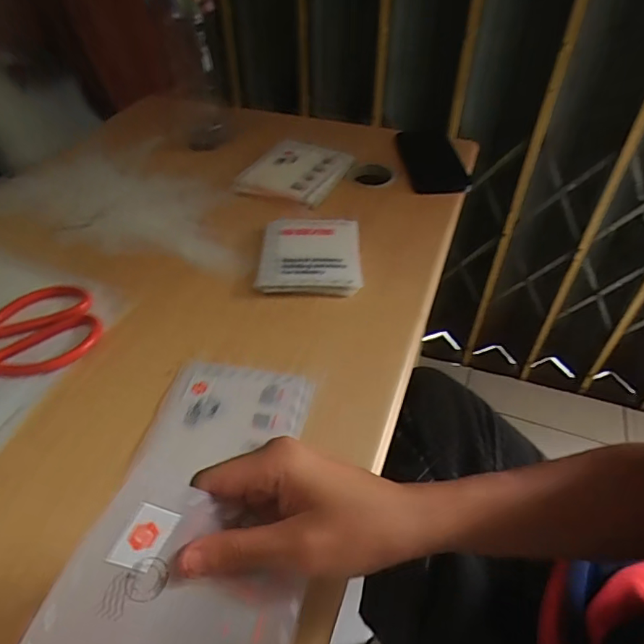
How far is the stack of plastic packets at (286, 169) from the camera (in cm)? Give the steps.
Edges: (234, 188), (353, 158)
Real size ~ 16.1 cm
Size in pixels = sqrt((353 - 234)**2 + (188 - 158)**2) = 123 px
Focal length ~ 480 px
Depth = focal length * real size / size in pixels = 480 * 16.1 / 123 = 62.8 cm
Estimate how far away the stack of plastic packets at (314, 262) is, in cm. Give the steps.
Edges: (259, 259), (360, 259)
Real size ~ 10.7 cm
Size in pixels = 360 - 259 = 101 px
Depth = focal length * real size / size in pixels = 480 * 10.7 / 101 = 50.9 cm
